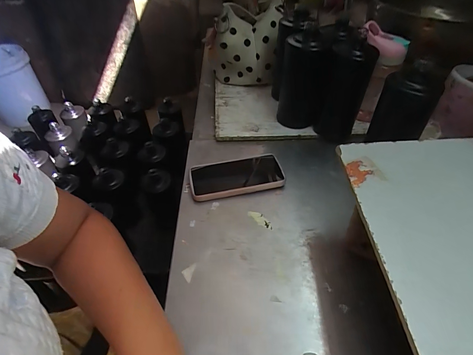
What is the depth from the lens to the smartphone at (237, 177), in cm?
51.8
